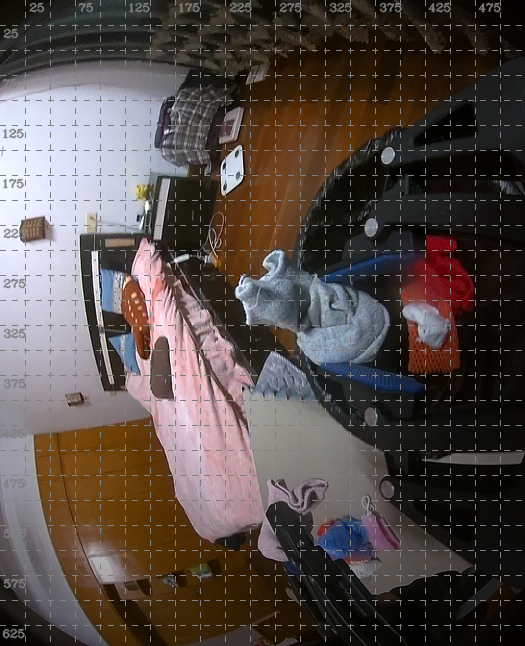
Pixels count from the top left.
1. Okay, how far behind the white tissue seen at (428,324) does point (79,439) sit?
The gap is 223.3 centimetres.
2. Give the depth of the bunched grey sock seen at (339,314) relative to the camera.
It's about 11.4 centimetres away.
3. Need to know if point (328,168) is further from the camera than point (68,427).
No
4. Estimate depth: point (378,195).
27.3 centimetres, roughly.
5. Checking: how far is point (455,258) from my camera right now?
It's about 25.3 centimetres away.
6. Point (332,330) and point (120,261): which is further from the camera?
Point (120,261), by depth.
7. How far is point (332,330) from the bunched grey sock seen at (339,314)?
Around 0.8 centimetres, point to point.
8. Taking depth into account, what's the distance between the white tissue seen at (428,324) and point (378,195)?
Approximately 18.6 centimetres.
